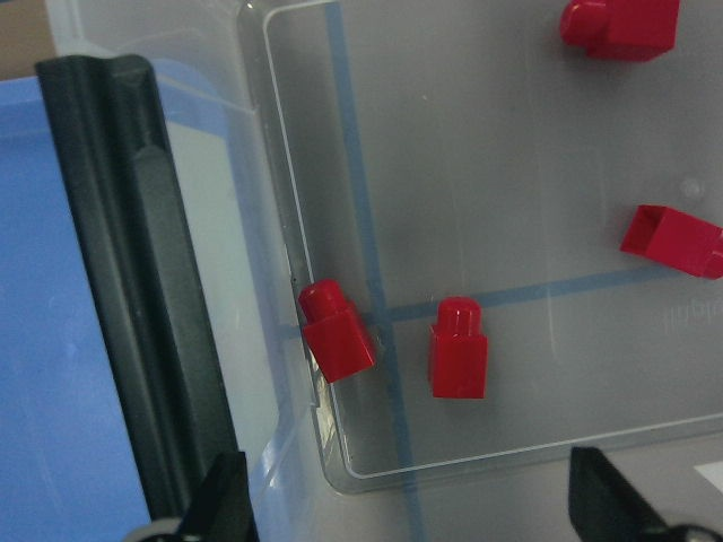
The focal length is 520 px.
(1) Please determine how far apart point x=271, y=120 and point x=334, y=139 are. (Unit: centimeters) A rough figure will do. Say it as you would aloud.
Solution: Four centimetres
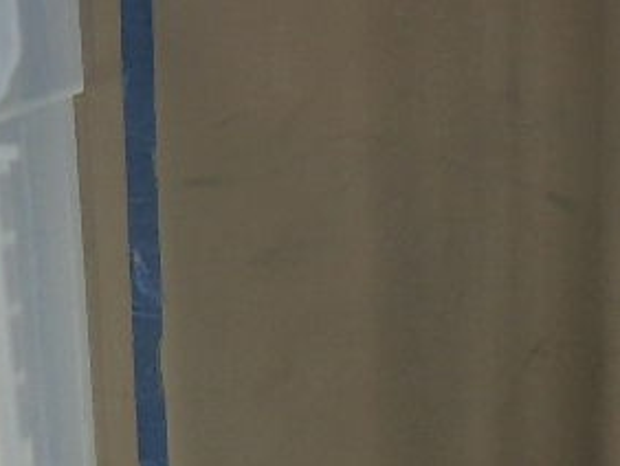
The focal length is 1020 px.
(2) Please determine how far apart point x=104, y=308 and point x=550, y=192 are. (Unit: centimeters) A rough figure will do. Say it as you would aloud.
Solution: Fifteen centimetres
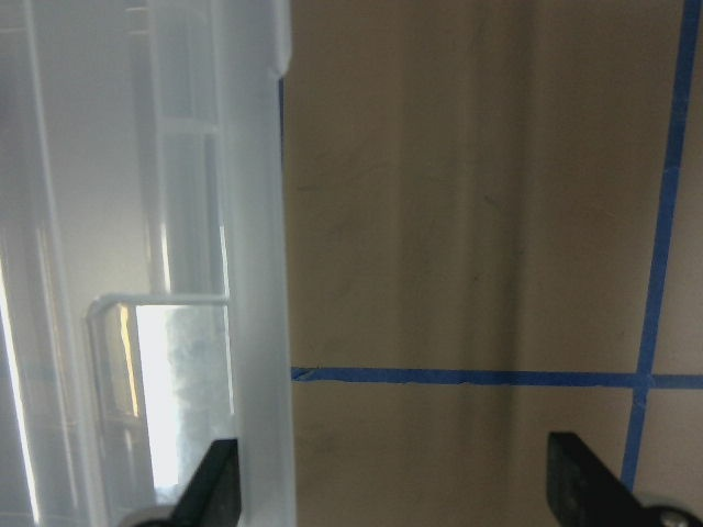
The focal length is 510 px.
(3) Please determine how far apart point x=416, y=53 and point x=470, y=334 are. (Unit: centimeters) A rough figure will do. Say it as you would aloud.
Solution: Eighteen centimetres
